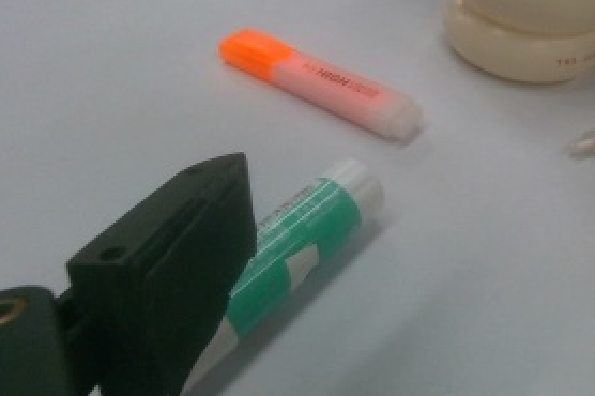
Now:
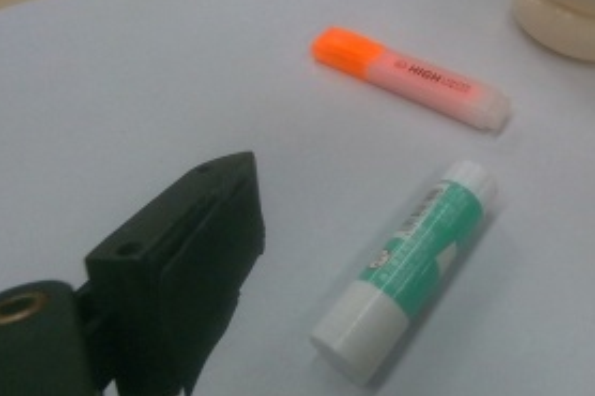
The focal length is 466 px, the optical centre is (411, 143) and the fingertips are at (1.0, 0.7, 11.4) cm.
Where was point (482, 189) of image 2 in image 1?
[362, 190]
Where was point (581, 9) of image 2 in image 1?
[510, 24]
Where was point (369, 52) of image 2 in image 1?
[278, 54]
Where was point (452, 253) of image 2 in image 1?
[313, 258]
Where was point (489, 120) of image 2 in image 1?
[394, 128]
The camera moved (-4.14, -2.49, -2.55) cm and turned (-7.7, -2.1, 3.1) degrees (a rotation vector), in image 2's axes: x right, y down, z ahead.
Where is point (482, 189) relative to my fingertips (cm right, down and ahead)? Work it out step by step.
Match in image 1: (362, 190)
Lens distortion: small
Without the rotation = (362, 190) rotated by (7.7, 2.1, -3.1) degrees = (380, 129)
Parallax in x = 380 − 482 = -102 px
Pixels from centre = 380 − 411 = -31 px
Depth = (focal length × move right − pixels from centre × move ahead) ÷ parallax = (466 × (-4.14) − (-31) × (-2.55)) ÷ (-102) = (-1929.24 − 79.05) ÷ (-102) = -2008.29 ÷ (-102) = 19.7 cm
Right of the camera = (x − centre x) × depth ÷ focal length = (482 − 411) × 19.7 ÷ 466 = 3.0 cm
Down from the camera = (y − centre y) × depth ÷ focal length = (189 − 143) × 19.7 ÷ 466 = 1.9 cm
Offset = (right, down, depth) − fingertips = (3.0, 1.9, 19.7) − (1.0, 0.7, 11.4) = (2.0, 1.2, 8.3) cm
Would closing now pinch that exact spot? no
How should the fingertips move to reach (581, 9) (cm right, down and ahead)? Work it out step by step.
Match in image 1: (510, 24)
Lens distortion: small
Without the rotation = (510, 24) rotated by (7.7, 2.1, -3.1) degrees = (524, -53)
Parallax in y = -53 − 9 = -62 px
Pixels from centre = -53 − 143 = -196 px
Depth = (focal length × move down − pixels from centre × move ahead) ÷ parallax = (466 × (-2.49) − (-196) × (-2.55)) ÷ (-62) = (-1160.34 − 499.8) ÷ (-62) = -1660.14 ÷ (-62) = 26.8 cm
Right of the camera = (x − centre x) × depth ÷ focal length = (581 − 411) × 26.8 ÷ 466 = 9.8 cm
Down from the camera = (y − centre y) × depth ÷ focal length = (9 − 143) × 26.8 ÷ 466 = -7.7 cm
Offset = (right, down, depth) − fingertips = (9.8, -7.7, 26.8) − (1.0, 0.7, 11.4) = (8.8, -8.4, 15.4) cm
Would closing now pinch that exact spot? no
